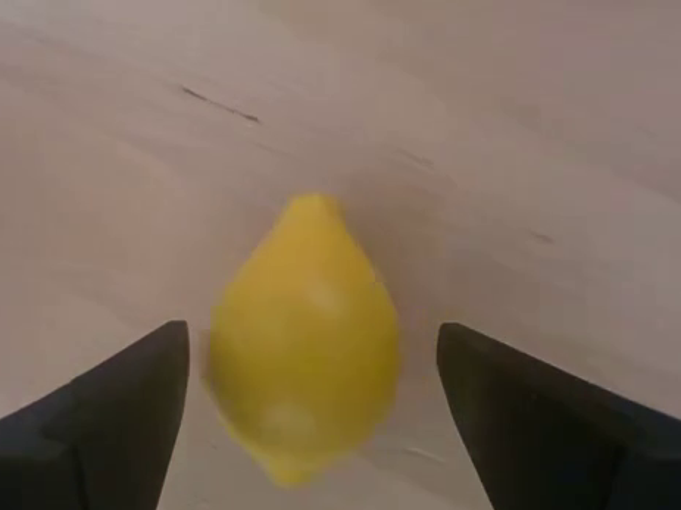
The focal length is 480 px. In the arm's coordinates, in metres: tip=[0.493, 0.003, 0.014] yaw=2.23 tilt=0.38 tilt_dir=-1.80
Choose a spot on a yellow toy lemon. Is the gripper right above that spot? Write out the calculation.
Yellow toy lemon: at (302, 375)
Where the gripper would land: (326, 341)
Offset right in the picture: about -0.002 m
Offset up in the picture: about -0.002 m
Picture right, in the arm's axes = (cos(yaw), sin(yaw)) = (cos(2.23), sin(2.23)) = (-0.612, 0.790)
Picture up, in the arm's axes = (-sin(yaw), cos(yaw)) = (-0.790, -0.612)
Move = offset right * picture right + offset up * picture up = -0.002 * (-0.612, 0.790) + (-0.002) * (-0.790, -0.612) = (0.003, 0.000) m
Target = tip + move = (0.493, 0.003) + (0.003, 0.000) = (0.496, 0.003) m
Length of the move = sqrt(0.003^2 + 0.000^2) = 0.003 m
Lined up (within 0.02 m)? 0.003 < 0.02, so yes
